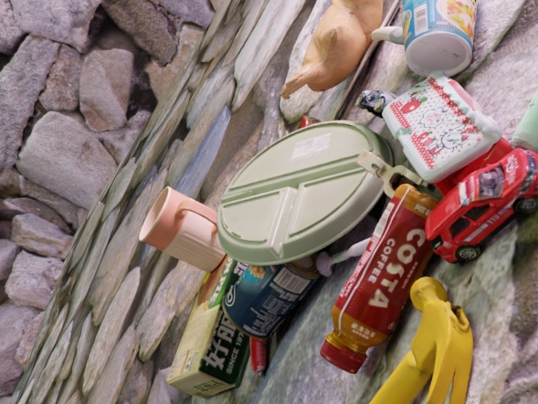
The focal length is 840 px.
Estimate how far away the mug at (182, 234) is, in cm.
113.2
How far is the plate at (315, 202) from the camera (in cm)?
97.9
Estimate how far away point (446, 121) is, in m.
0.773
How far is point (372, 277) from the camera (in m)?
0.736
